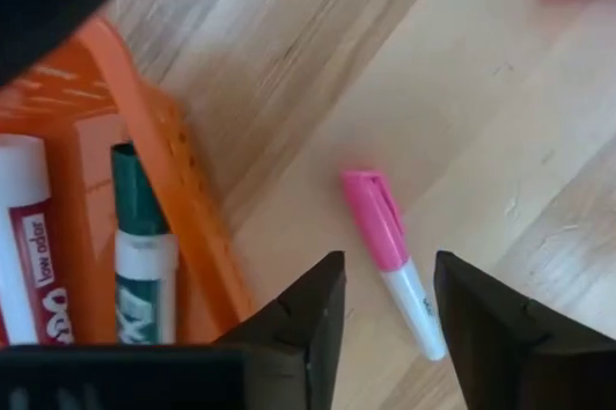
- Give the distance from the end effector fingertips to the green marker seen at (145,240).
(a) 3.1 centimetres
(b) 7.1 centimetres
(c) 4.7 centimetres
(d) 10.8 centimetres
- (b)
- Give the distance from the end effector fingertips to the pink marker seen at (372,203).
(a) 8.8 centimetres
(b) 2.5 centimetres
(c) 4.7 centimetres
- (b)
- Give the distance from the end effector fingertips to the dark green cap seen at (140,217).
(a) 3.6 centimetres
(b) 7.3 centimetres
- (b)
